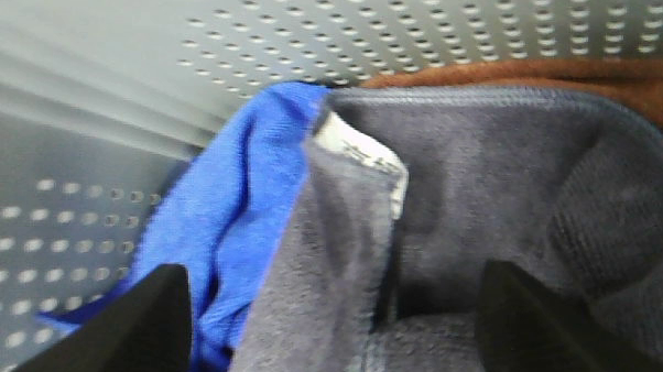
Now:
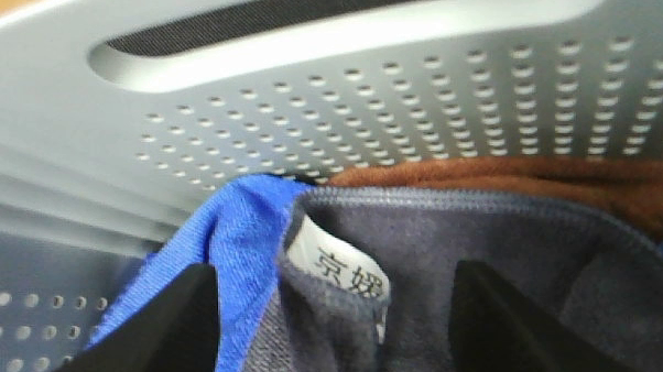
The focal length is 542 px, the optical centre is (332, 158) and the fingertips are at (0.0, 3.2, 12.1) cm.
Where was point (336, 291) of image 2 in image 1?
[357, 166]
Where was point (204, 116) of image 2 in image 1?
[239, 20]
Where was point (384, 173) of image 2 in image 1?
[408, 79]
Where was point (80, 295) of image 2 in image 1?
[136, 190]
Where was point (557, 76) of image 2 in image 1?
out of view
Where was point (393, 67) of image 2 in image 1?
out of view
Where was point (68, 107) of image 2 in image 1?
[119, 10]
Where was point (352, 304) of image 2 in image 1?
[371, 176]
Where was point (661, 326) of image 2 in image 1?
[646, 192]
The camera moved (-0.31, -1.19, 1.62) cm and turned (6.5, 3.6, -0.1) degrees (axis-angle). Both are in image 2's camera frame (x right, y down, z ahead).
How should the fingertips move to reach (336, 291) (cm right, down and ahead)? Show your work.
Match in image 1: (357, 166)
Lens distortion: small
Without the rotation = (357, 166) rotated by (-6.5, -3.6, 0.1) degrees = (323, 228)
Disparity in y = 228 - 291 = -63 px
Pixels from centre = 228 - 158 = 70 px
Depth = (focal length · move down - pixels from centre · move ahead) / disparity = (542 · (-1.19) - 70 · 1.62) / (-63) = (-644.98 - 113.4) / (-63) = -758.38 / (-63) = 12.0 cm
Right of the camera = (x - centre x) · depth / focal length = (336 - 332) · 12.0 / 542 = 0.1 cm
Down from the camera = (y - centre y) · depth / focal length = (291 - 158) · 12.0 / 542 = 2.9 cm
Offset = (right, down, depth) - fingertips = (0.1, 2.9, 12.0) - (0.0, 3.2, 12.1) = (0.1, -0.3, -0.1) cm
Would closing now pinch that exact spot? yes
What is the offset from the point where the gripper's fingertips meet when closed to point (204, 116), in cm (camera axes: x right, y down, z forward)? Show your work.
Match in image 1: (239, 20)
Lens distortion: small
Without the rotation = (239, 20) rotated by (-6.5, -3.6, 0.1) degrees = (206, 82)
Disparity in y = 82 - 116 = -34 px
Pixels from centre = 82 - 158 = -76 px
Depth = (focal length · move down - pixels from centre · move ahead) / disparity = (542 · (-1.19) - (-76) · 1.62) / (-34) = (-644.98 - (-123.12)) / (-34) = -521.86 / (-34) = 15.3 cm
Right of the camera = (x - centre x) · depth / focal length = (204 - 332) · 15.3 / 542 = -3.6 cm
Down from the camera = (y - centre y) · depth / focal length = (116 - 158) · 15.3 / 542 = -1.2 cm
Offset = (right, down, depth) - fingertips = (-3.6, -1.2, 15.3) - (0.0, 3.2, 12.1) = (-3.6, -4.4, 3.2) cm
Would closing now pinch that exact spot? no
